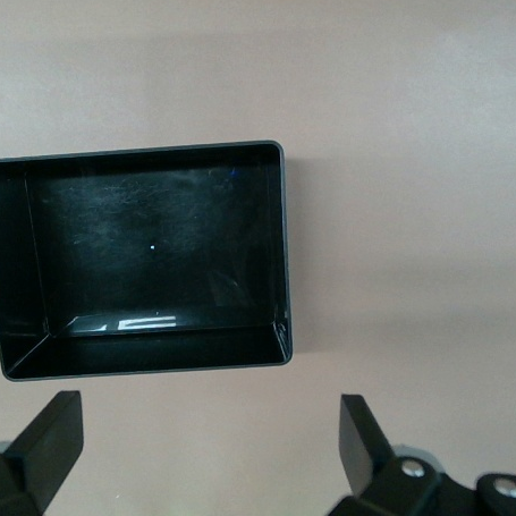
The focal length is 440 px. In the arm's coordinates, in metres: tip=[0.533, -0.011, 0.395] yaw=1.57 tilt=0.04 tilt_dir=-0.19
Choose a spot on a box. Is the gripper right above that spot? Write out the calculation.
Box: at (140, 260)
Going straight down, the gripper lands at: (234, 246)
Gap right in the picture ≈ -0.121 m
Gap up in the picture ≈ -0.017 m
Picture right, in the arm's axes = (cos(yaw), sin(yaw)) = (cos(1.57), sin(1.57)) = (0.001, 1.000)
Picture up, in the arm's axes = (-sin(yaw), cos(yaw)) = (-1.000, 0.001)
Move = gap right × picture right + gap up × picture up = -0.121 × (0.001, 1.000) + (-0.017) × (-1.000, 0.001) = (0.017, -0.121) m
Goal = tip + move = (0.533, -0.011) + (0.017, -0.121) = (0.550, -0.132) m
Distance to move = √(0.017² + (-0.121)²) = 0.122 m
Lined up (within 0.02 m)? 0.122 ≥ 0.02, so no
